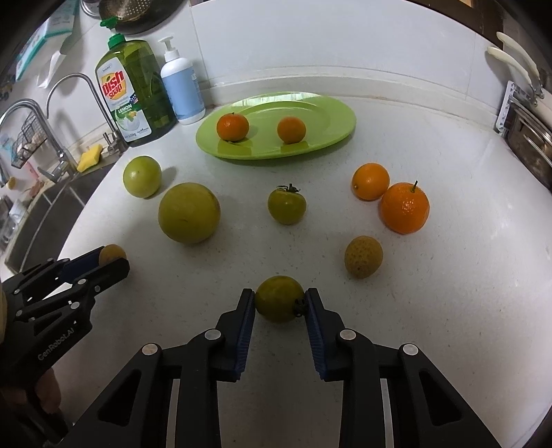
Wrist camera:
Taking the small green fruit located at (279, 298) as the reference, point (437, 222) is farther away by 48 millimeters.
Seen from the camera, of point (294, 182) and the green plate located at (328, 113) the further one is the green plate located at (328, 113).
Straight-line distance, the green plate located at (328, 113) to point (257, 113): 116 millimeters.
